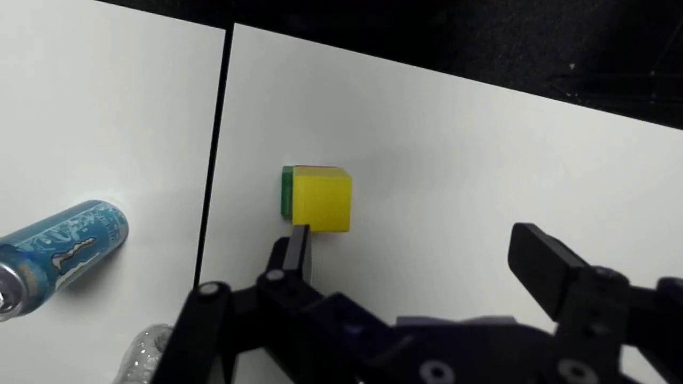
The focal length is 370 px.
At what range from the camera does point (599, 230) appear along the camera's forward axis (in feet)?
1.698

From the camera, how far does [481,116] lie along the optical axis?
1.522 feet

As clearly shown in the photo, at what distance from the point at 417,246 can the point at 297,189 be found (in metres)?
0.247

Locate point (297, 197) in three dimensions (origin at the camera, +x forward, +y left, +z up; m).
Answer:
(0.307, 0.032, -0.005)

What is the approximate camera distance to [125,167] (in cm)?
43.2

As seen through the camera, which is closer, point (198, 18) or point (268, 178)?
point (268, 178)

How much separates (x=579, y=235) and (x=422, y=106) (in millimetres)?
297

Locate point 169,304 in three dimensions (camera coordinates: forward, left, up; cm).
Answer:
(47.5, 21.7, -14.7)

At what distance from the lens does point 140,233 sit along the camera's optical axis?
45.1 cm

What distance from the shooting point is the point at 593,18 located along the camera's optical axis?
1.283m

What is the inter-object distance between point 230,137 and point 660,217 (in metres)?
0.606

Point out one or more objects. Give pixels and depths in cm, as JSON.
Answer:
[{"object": "yellow block", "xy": [322, 202], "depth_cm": 31.0}]

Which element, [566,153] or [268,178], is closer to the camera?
[268,178]

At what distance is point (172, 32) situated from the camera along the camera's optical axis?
40.6 cm

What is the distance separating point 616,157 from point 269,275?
21.99 inches

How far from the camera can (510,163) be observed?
482mm

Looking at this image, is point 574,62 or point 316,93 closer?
point 316,93

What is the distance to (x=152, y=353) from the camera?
43.1 cm
